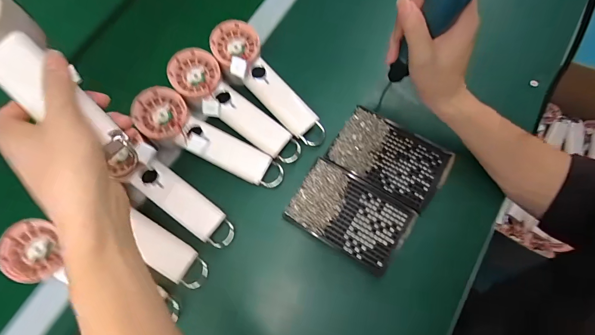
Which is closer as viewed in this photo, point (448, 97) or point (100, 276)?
point (100, 276)

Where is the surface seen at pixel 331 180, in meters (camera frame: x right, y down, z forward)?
(0.041, 0.016, 0.388)

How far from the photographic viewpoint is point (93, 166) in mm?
225

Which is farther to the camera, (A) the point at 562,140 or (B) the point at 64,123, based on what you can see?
(A) the point at 562,140

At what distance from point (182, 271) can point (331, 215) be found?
0.602 ft

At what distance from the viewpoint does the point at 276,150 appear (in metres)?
0.403

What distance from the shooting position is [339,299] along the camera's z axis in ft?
1.414

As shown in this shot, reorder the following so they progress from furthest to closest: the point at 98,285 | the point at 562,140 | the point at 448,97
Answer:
1. the point at 562,140
2. the point at 448,97
3. the point at 98,285

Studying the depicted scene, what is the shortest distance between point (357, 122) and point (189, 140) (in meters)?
0.211

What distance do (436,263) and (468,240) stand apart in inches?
2.04

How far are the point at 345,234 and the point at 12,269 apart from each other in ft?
1.184

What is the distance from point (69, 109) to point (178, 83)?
0.607ft

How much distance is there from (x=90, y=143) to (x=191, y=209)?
16.3 centimetres

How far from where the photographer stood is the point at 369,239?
0.372 meters

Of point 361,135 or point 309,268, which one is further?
point 309,268

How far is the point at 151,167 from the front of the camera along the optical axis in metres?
0.380

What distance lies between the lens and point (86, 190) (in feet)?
0.709

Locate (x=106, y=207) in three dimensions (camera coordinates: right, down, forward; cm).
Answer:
(-13.4, 2.8, 22.2)

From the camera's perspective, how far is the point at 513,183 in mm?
369

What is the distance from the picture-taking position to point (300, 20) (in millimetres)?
696

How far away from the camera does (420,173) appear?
0.394 meters

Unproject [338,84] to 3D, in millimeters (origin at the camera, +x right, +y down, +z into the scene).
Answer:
(111, -227, 861)

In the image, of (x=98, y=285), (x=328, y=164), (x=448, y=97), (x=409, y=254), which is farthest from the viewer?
(x=409, y=254)
